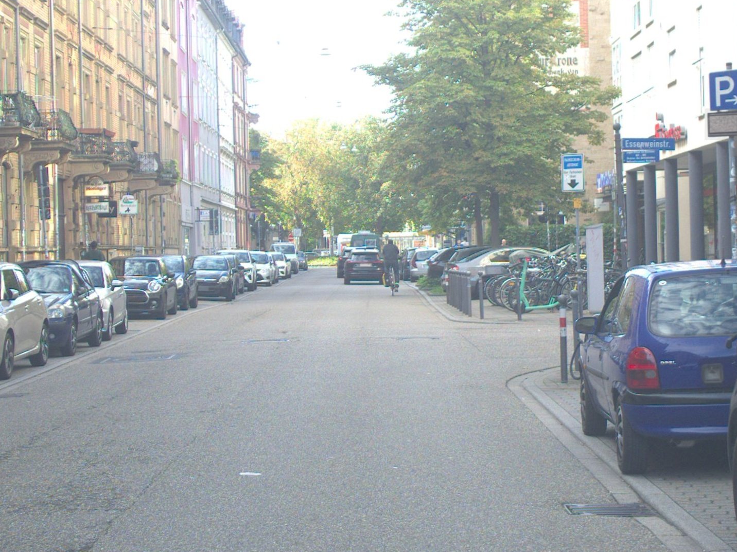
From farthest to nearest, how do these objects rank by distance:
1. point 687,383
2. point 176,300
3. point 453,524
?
point 176,300 → point 687,383 → point 453,524

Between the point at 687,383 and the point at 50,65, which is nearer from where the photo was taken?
the point at 687,383

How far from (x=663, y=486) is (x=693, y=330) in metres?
1.36

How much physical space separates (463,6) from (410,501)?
144 ft

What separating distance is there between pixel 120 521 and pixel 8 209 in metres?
34.6

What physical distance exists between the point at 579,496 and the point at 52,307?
14.1 m

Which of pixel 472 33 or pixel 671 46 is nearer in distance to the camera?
pixel 671 46

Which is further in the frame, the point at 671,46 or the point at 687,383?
the point at 671,46

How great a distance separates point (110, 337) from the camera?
29.1 m

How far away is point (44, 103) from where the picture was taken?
42800 mm

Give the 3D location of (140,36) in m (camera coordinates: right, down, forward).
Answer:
(-8.84, -9.25, 68.19)

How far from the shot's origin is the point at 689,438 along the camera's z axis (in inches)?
446

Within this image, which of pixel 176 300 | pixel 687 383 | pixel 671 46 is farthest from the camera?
pixel 671 46

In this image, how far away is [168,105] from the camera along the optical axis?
77372 mm

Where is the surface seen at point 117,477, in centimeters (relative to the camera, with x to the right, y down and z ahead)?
(-168, 134, 1173)

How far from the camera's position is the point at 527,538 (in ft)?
30.7

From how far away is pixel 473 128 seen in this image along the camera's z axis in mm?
57708

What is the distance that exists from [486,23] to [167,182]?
52.1 ft

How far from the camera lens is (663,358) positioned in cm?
1145

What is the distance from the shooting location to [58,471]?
12043mm

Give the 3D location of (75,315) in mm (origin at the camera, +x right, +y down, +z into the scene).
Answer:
(-4420, 589, 26526)

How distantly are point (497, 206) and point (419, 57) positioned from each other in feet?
25.2

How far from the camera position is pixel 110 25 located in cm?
6187
